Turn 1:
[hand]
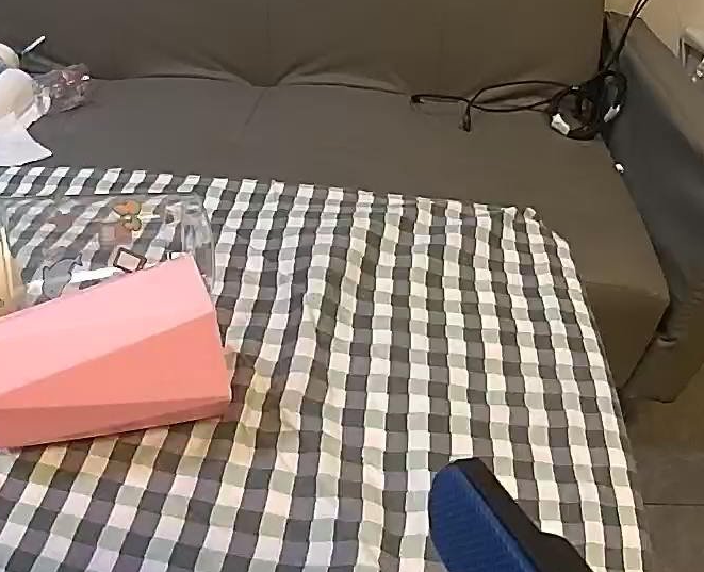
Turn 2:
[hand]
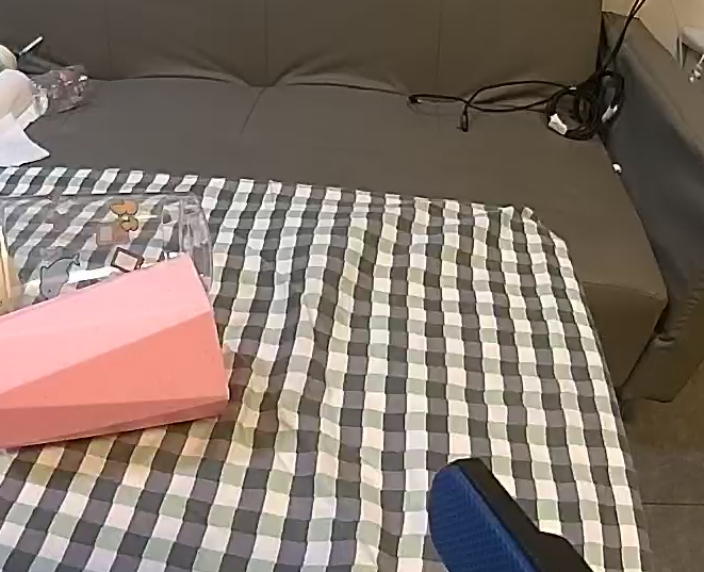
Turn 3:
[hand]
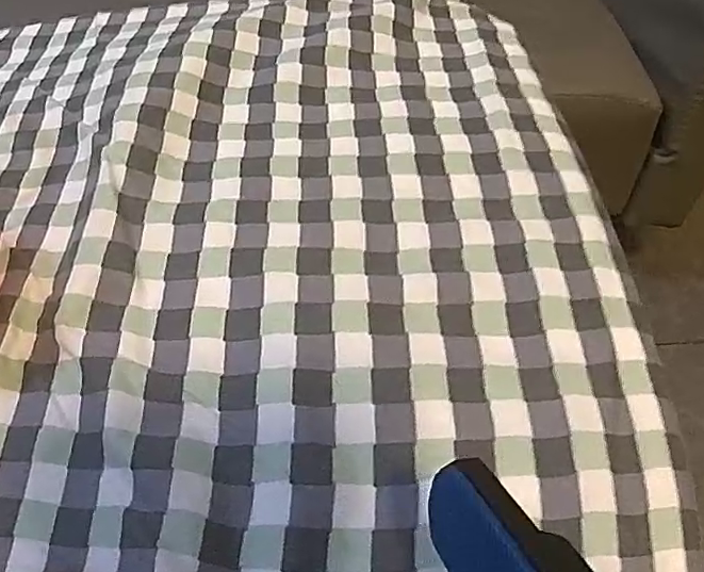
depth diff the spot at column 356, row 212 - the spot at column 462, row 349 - 0.031 metres
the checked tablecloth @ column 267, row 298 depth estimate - 0.175 metres
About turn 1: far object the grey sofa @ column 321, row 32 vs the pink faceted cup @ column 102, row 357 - the grey sofa
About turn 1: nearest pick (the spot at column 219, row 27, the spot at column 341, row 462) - the spot at column 341, row 462
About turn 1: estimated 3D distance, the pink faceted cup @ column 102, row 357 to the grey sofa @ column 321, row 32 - 0.936 metres
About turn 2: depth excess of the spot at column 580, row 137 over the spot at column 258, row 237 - 0.643 metres
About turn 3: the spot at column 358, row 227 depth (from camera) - 0.193 metres
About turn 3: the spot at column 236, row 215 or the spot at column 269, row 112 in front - the spot at column 236, row 215
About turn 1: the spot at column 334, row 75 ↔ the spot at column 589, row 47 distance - 0.451 metres
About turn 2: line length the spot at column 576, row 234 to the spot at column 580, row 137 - 0.285 metres
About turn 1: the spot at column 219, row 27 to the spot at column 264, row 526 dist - 0.987 metres
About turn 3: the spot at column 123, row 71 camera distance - 0.232 metres
